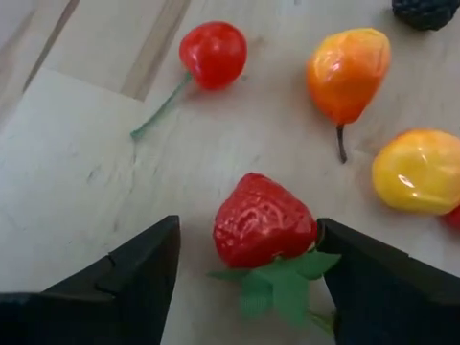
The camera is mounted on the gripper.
Horizontal side of the blackberry at (425,14) where the fingertips appear: left
best vertical move in the frame to get closer to the blackberry at (425,14): up
